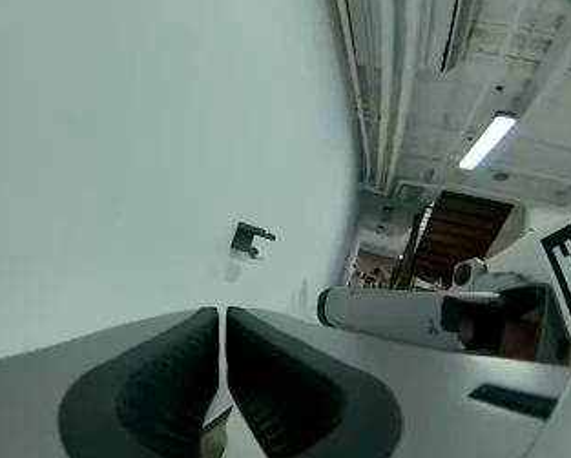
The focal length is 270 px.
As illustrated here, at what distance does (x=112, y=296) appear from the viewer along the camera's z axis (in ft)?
1.729

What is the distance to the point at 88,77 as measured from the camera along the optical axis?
325 millimetres

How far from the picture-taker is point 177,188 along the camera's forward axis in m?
0.632

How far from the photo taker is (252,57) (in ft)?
2.558

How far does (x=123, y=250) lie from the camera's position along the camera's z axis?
0.523m

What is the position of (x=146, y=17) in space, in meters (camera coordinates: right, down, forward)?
(-0.250, -0.402, 0.380)

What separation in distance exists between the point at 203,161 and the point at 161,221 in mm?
203

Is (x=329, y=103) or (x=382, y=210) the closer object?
(x=329, y=103)

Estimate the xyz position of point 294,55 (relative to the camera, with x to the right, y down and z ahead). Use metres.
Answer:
(0.071, -0.760, 1.086)

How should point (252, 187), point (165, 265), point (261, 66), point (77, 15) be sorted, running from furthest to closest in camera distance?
point (252, 187) → point (261, 66) → point (165, 265) → point (77, 15)

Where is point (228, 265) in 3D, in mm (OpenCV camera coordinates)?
(-204, 139, 1018)

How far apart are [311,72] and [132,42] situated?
3.800ft

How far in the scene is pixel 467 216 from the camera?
176.03 inches

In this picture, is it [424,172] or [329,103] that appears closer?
[329,103]

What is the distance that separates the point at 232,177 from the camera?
0.869m

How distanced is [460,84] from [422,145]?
1.317m

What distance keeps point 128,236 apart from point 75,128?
0.259m

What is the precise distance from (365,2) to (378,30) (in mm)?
207

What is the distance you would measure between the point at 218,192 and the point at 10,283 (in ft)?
1.951

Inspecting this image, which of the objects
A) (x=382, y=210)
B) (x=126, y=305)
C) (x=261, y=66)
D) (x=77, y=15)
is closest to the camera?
(x=77, y=15)

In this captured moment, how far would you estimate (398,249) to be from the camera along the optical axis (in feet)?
18.846

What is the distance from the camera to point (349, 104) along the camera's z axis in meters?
2.449

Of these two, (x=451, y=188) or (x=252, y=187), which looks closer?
(x=252, y=187)
